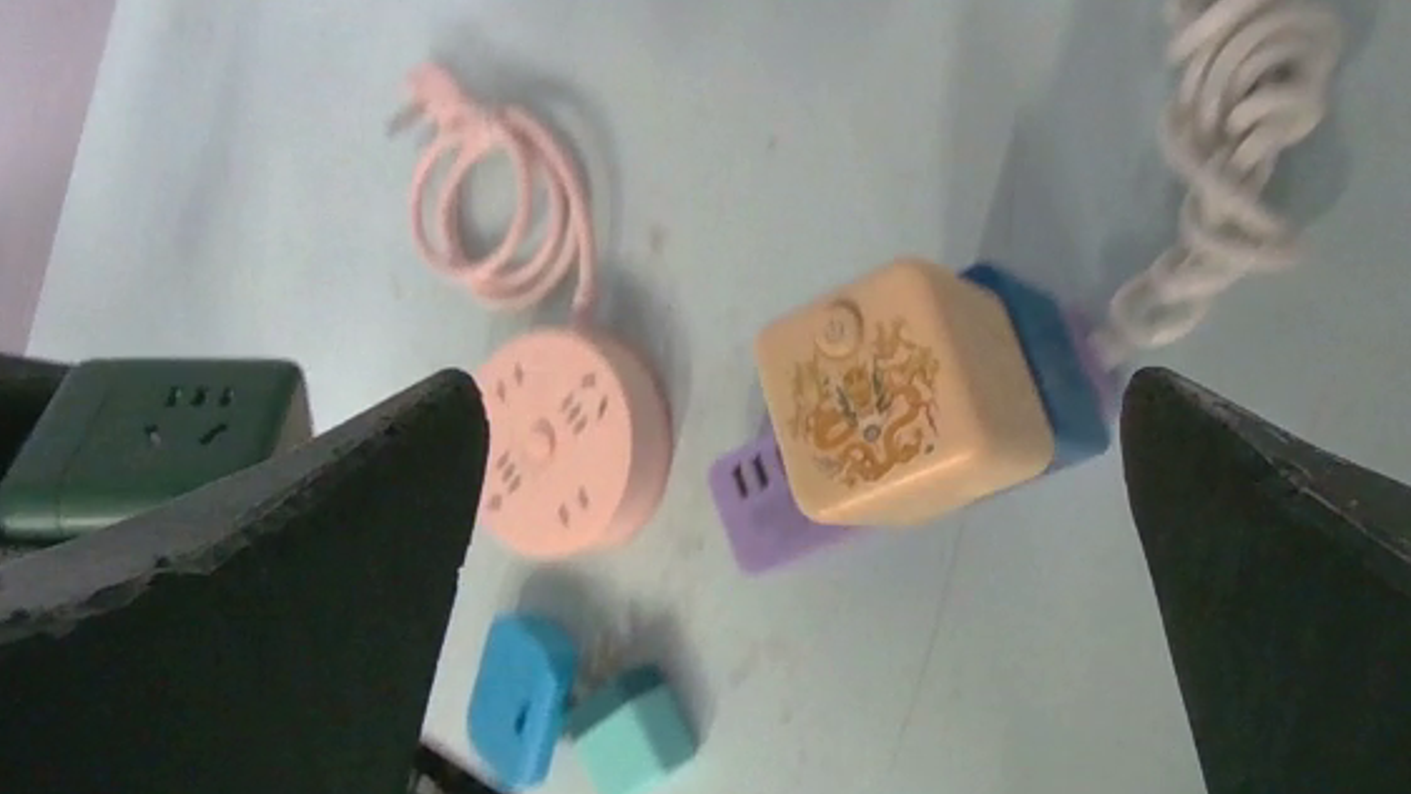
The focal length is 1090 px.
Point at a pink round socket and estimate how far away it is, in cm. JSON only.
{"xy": [583, 438], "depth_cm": 46.9}
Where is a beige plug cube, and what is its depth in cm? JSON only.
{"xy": [900, 390], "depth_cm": 26.9}
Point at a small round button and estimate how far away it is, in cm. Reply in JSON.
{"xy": [842, 315], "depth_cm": 27.9}
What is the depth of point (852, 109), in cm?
45.9
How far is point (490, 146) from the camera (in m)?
0.543
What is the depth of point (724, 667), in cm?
45.6
